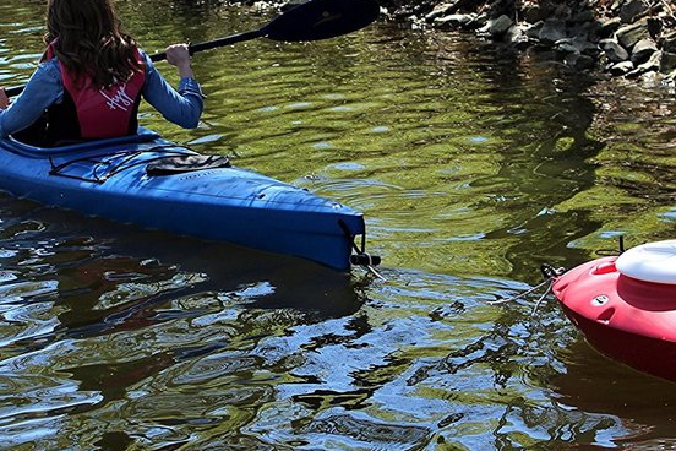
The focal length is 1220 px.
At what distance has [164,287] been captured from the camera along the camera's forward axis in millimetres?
5269

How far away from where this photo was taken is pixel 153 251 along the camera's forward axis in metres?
5.70

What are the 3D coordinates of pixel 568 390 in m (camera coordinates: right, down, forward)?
(0.78, 0.55, 4.11)

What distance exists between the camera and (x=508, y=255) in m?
5.46

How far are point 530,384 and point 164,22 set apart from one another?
382 inches

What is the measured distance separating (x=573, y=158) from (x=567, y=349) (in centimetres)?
292

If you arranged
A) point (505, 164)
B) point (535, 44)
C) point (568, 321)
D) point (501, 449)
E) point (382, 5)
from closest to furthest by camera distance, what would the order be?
point (501, 449)
point (568, 321)
point (505, 164)
point (535, 44)
point (382, 5)

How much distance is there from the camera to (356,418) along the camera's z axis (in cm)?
395

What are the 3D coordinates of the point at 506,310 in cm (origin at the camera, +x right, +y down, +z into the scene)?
(66, 34, 482)

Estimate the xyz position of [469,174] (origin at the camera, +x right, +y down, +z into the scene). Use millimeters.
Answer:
(739, -286, 6860)

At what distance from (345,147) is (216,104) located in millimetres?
1833

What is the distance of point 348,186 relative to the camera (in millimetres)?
6667

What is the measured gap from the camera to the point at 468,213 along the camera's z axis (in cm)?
610

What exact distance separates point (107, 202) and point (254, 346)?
170 cm

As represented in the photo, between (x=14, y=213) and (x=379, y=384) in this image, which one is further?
(x=14, y=213)

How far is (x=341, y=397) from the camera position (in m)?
4.12

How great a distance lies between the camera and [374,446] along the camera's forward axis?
377cm

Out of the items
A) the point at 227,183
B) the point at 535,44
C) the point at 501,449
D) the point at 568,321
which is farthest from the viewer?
the point at 535,44

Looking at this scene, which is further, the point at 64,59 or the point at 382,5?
the point at 382,5

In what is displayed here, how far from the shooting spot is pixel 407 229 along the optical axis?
5.90 meters

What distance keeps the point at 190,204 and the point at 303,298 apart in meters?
0.88

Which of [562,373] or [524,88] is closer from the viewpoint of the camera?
[562,373]

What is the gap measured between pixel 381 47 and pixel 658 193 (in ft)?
16.8
